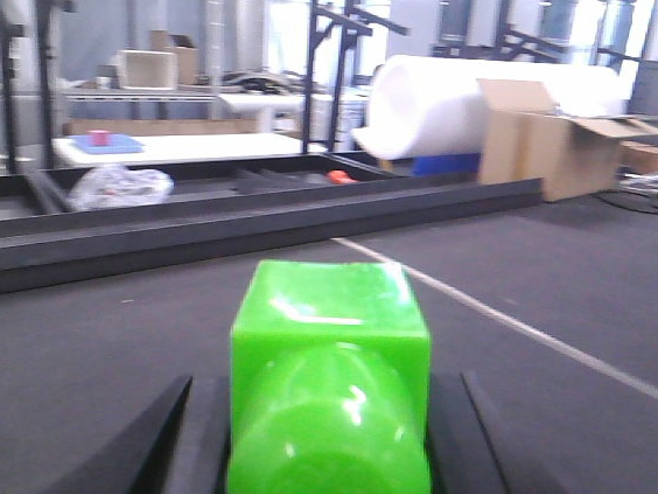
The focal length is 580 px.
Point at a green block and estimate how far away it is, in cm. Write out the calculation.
Location: (329, 332)
Endpoints: (231, 406), (427, 406)
Size in the image = 427 - 231 = 196 px
Physical size ~ 3.4 cm
Depth = focal length * physical size / size in the image = 580 * 3.4 / 196 = 10.1 cm
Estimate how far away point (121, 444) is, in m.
0.099
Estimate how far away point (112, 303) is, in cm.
90.1
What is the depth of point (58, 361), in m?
0.734
